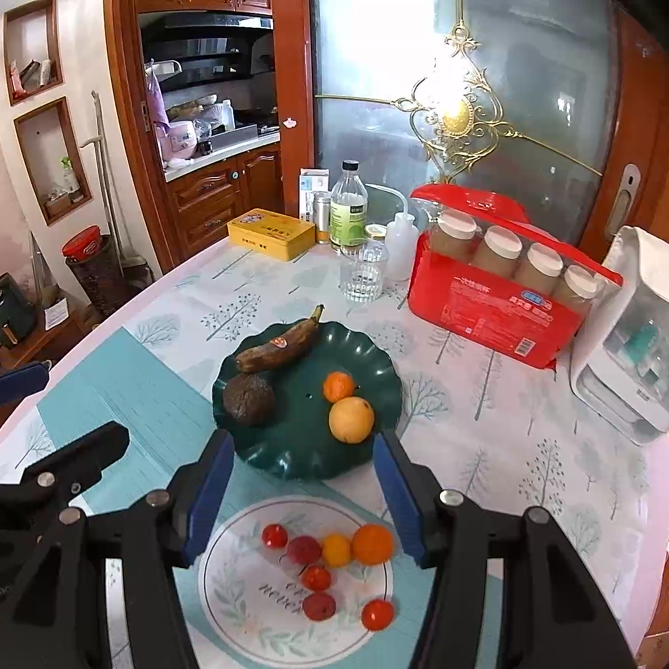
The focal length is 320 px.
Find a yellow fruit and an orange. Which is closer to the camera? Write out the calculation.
Yellow fruit: pixel (352, 414), depth ≈ 33.9 cm
Orange: pixel (372, 544), depth ≈ 25.7 cm
Compare the depths: 25.7 < 33.9
Closer: orange
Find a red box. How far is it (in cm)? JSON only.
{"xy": [489, 310], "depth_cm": 40.3}
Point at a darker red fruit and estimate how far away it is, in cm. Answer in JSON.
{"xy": [317, 604], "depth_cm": 22.6}
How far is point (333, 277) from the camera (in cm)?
58.3
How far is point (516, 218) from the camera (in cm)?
31.4
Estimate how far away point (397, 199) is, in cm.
57.1
